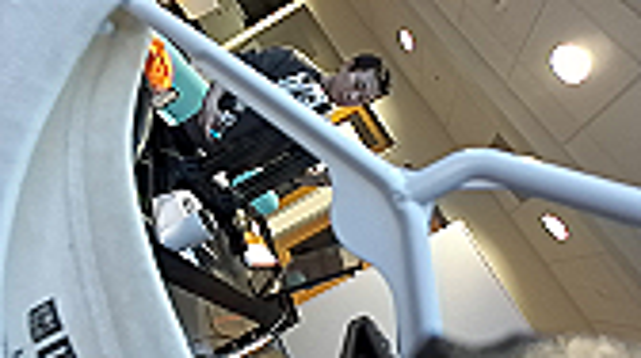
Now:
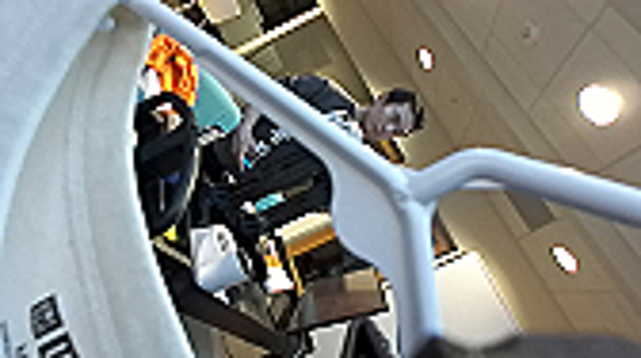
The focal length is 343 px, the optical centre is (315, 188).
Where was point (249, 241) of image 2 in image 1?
[225, 215]
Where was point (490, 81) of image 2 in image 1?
[467, 53]
